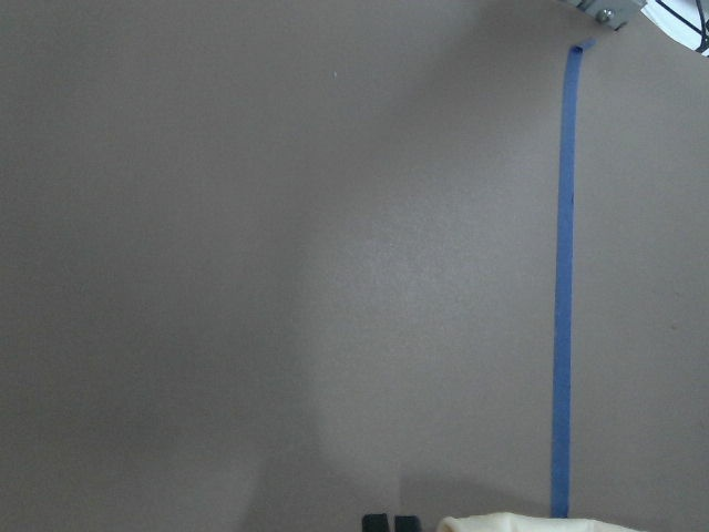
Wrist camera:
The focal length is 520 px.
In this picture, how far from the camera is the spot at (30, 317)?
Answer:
Roughly 17.6 centimeters.
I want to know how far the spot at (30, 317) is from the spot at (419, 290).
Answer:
Roughly 15.1 centimeters.
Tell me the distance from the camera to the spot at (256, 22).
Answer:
Roughly 24.3 centimeters.
